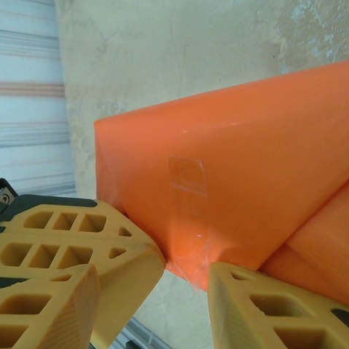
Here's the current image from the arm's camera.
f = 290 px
point (41, 237) depth (from camera): 10.6 centimeters
point (103, 277) distance from lens: 9.3 centimeters
shallower of point (183, 11) and point (154, 228): point (154, 228)
farther from lens, point (25, 42) or point (345, 270): point (25, 42)
point (220, 257) distance to camera: 9.3 centimeters
point (103, 277) → point (183, 11) length: 29.6 centimeters
